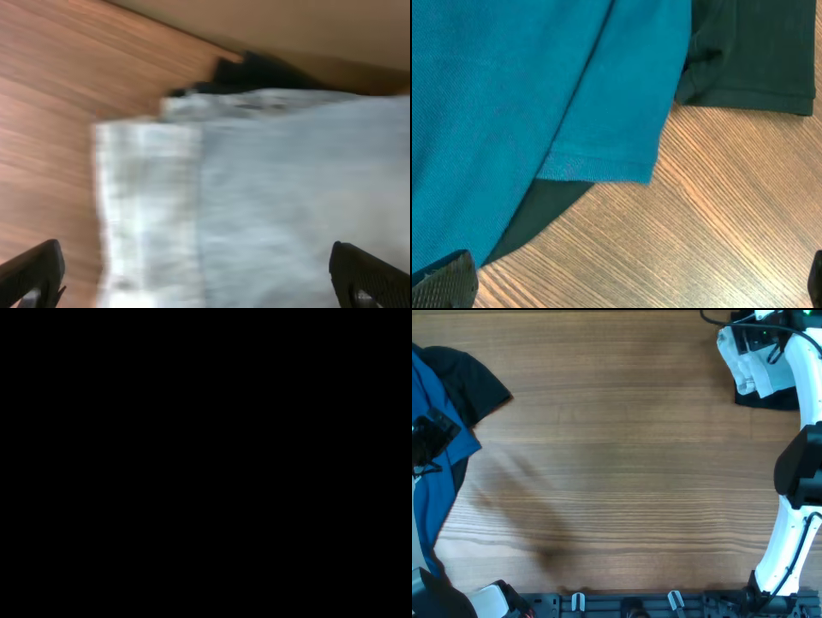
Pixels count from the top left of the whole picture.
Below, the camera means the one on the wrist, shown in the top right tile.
From the camera's perspective on the wrist, up or down to point at the royal-blue shirt near x=454, y=80?
[1] up
[2] down
=> 1
So how far away from us is the royal-blue shirt near x=454, y=80 in this picture?
[1] 6.1 cm
[2] 18.7 cm
[3] 32.8 cm
[4] 10.7 cm
=> 2
